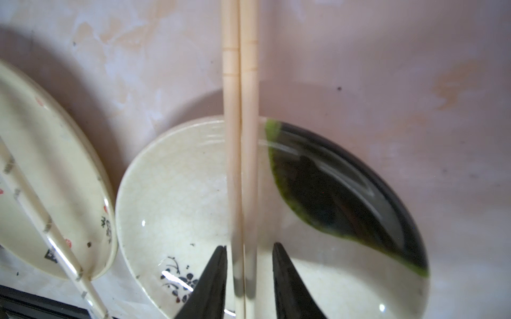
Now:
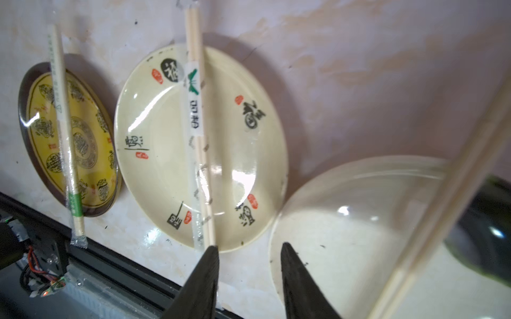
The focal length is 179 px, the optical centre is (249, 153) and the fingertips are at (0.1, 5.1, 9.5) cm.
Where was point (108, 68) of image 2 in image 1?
out of view
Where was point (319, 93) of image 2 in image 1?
[115, 68]
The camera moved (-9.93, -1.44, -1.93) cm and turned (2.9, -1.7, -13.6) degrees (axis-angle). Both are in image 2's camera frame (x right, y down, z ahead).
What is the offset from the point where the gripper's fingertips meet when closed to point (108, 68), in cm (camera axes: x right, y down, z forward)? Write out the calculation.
Match in image 1: out of view, so can't triangulate
Estimated depth ≈ 16.6 cm
Right of the camera ≈ -13.0 cm
Down from the camera ≈ -7.3 cm
From the fingertips = (right, down, depth) - fingertips = (-13.0, -7.3, 16.6) - (0.1, 5.1, 9.5) = (-13.1, -12.4, 7.1) cm
Between the fingers? no
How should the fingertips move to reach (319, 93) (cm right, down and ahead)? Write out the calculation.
Match in image 1: (115, 68)
Lens distortion: small
Corrected for the turn = (115, 68) rotated by (-2.9, 1.7, 13.6) degrees = (148, 53)
Parallax in x = 148 - 319 = -171 px
Pixels from centre = 148 - 249 = -101 px
Depth = (focal length × move right - pixels from centre × move ahead) / parallax = (179 × (-9.93) - (-101) × (-1.93)) / (-171) = (-1777.47 - 194.93) / (-171) = -1972.4 / (-171) = 11.5 cm
Right of the camera ≈ 4.6 cm
Down from the camera ≈ -3.6 cm
From the fingertips = (right, down, depth) - fingertips = (4.6, -3.6, 11.5) - (0.1, 5.1, 9.5) = (4.5, -8.7, 2.0) cm
Between the fingers? no
